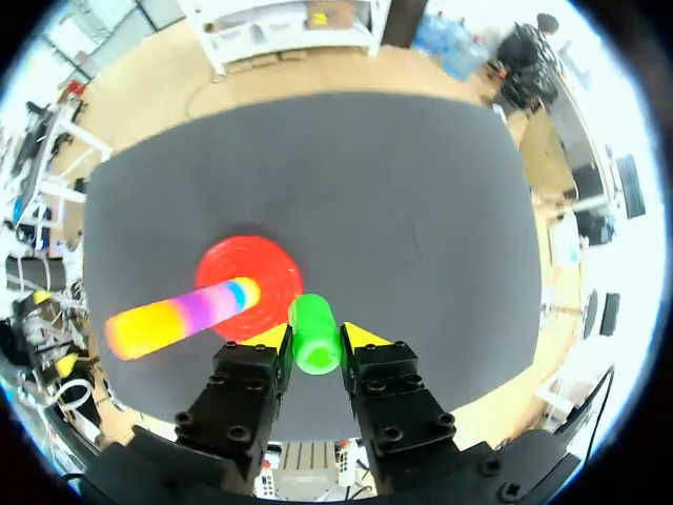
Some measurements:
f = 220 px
Looking through the camera, point x=412, y=198 is about 35 centimeters away.
From where the picture was taken, point x=509, y=294 is about 34 centimeters away.
The camera is separated from point x=454, y=355 by 33 centimeters.
Point x=261, y=71 is at a depth of 112 centimeters.
When point x=340, y=230 and point x=409, y=91 are compared by camera distance, the farther is point x=409, y=91.
Relative to the camera, point x=189, y=248 sits at a depth of 34 centimeters.
